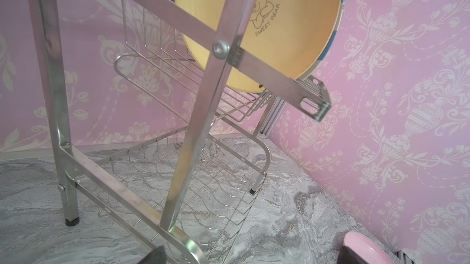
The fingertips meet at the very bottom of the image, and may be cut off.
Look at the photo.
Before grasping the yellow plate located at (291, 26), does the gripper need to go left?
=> Nope
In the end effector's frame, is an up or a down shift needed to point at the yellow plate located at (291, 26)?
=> Shift up.
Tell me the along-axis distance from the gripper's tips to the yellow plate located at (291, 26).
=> 21.1 centimeters from the fingertips.
